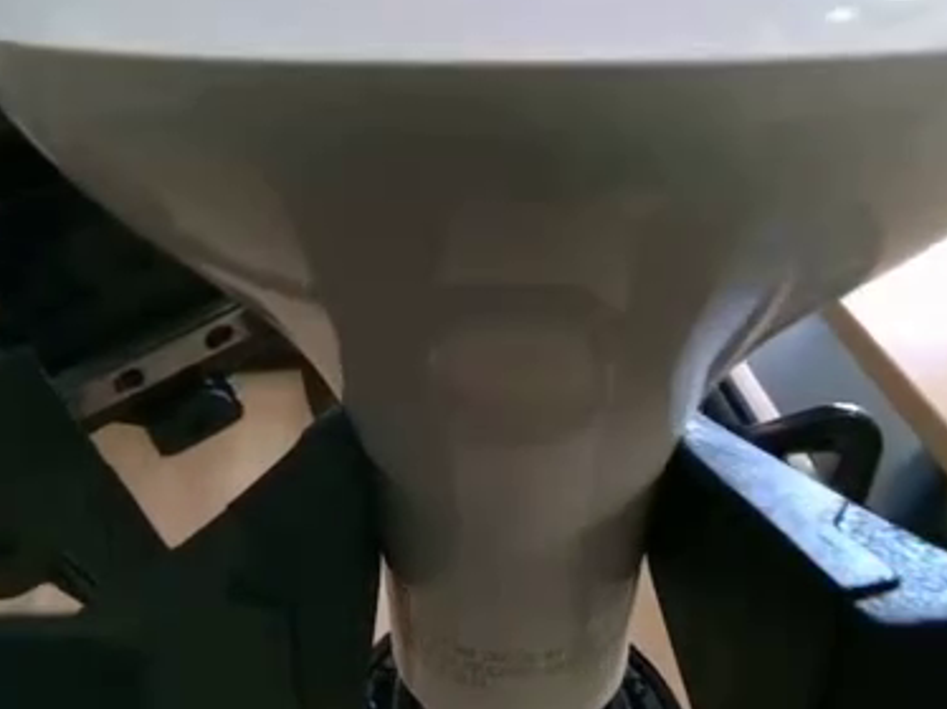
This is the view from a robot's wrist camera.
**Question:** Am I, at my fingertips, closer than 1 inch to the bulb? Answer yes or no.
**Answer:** no

